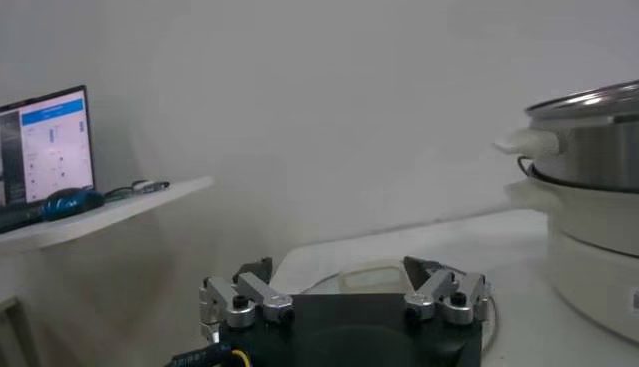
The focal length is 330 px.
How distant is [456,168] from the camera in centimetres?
69.9

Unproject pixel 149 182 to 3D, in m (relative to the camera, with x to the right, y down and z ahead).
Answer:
(-0.337, -0.002, 0.651)

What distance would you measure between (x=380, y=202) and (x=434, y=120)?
0.684 feet

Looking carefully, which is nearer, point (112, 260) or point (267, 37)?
point (267, 37)

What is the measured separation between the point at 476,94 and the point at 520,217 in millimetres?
258

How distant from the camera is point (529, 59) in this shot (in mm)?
638

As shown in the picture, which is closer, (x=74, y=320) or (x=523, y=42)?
(x=523, y=42)

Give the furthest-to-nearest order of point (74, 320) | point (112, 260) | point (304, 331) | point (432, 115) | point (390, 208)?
point (74, 320)
point (112, 260)
point (390, 208)
point (432, 115)
point (304, 331)

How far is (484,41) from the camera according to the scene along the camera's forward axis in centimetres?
64.5

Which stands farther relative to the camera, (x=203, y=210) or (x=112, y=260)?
(x=112, y=260)

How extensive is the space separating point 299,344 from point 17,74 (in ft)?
3.571

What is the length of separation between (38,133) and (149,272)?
1.370 ft

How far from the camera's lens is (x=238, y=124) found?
761mm

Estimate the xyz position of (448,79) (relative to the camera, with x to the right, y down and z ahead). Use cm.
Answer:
(26.1, -21.0, 66.9)

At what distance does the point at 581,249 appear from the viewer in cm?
30.9

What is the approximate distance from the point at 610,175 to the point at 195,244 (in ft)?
2.671

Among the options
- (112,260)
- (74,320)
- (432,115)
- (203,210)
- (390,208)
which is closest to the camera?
(432,115)

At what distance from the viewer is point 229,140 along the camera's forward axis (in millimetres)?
772

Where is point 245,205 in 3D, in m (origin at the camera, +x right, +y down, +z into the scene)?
(-0.178, 0.053, 0.796)

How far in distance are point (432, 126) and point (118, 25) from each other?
0.752 metres

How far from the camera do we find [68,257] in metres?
0.916

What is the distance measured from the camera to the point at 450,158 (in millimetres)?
697

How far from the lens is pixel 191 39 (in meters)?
0.743
